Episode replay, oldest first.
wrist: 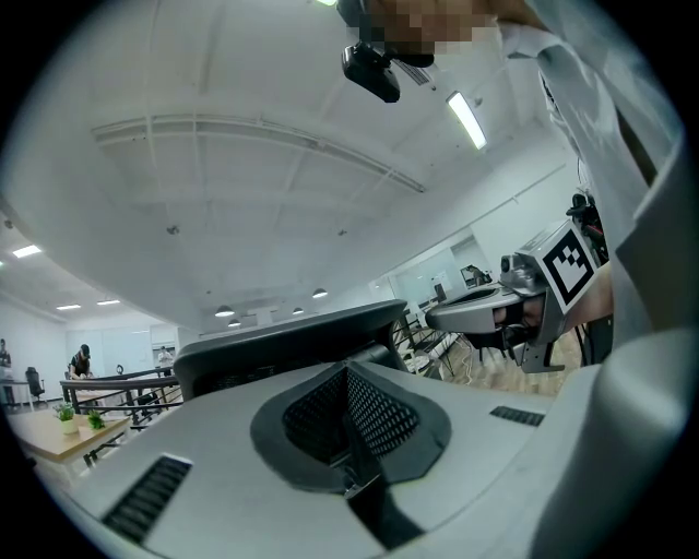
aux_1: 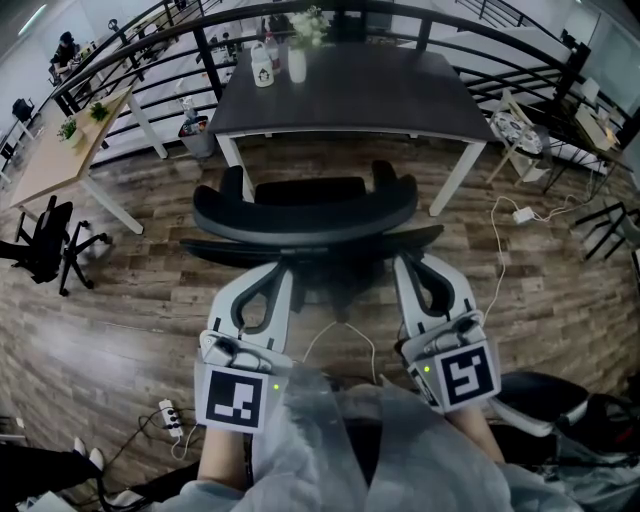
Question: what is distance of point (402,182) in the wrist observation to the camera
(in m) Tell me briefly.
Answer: Roughly 2.89 meters.

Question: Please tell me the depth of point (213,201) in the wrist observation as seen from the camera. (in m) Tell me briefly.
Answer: It's roughly 2.11 meters from the lens.

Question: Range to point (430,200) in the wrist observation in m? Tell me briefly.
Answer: Around 3.13 meters.

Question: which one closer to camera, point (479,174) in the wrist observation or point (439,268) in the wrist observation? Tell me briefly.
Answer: Point (479,174) in the wrist observation is nearer the lens.

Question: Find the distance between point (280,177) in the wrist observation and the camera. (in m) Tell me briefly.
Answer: I'd estimate 2.25 meters.

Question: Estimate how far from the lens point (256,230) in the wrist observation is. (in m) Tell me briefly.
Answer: Somewhere near 3.16 meters.

